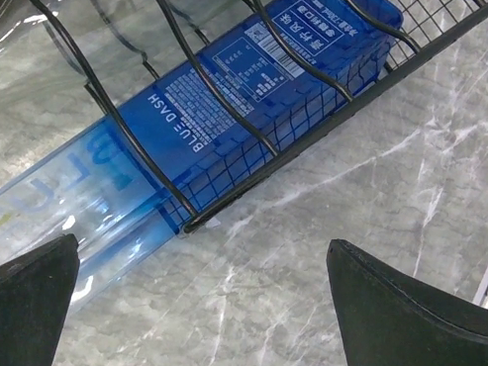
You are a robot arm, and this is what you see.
Operator: If the blue bottle at (87,194) were nudged away from the picture's centre line, which way would it travel, left or right?
Robot: left
Operator: To drag the blue bottle at (87,194) away from the centre of the photo, which way should it be pulled, left or right?
Robot: left
